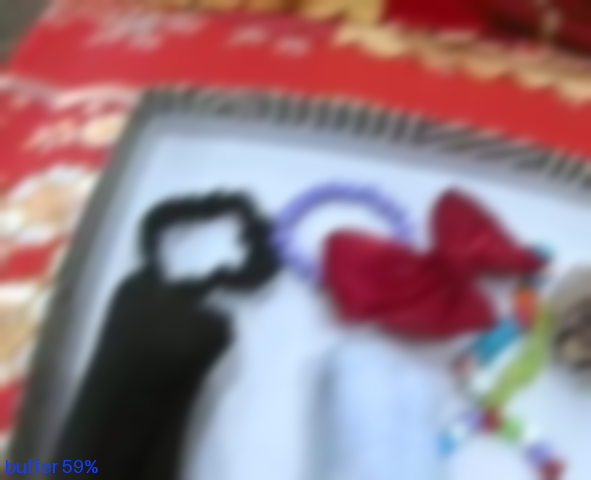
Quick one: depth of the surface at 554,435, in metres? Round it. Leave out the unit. 0.22
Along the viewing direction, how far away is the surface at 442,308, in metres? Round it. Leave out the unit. 0.23
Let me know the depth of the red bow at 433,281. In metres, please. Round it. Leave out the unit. 0.24
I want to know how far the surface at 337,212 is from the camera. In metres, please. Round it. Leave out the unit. 0.29
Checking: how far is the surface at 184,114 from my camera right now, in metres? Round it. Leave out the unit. 0.30
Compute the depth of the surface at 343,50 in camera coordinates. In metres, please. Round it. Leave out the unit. 0.39
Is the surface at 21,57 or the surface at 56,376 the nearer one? surface at 56,376
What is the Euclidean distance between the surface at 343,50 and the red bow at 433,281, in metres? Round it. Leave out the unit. 0.22
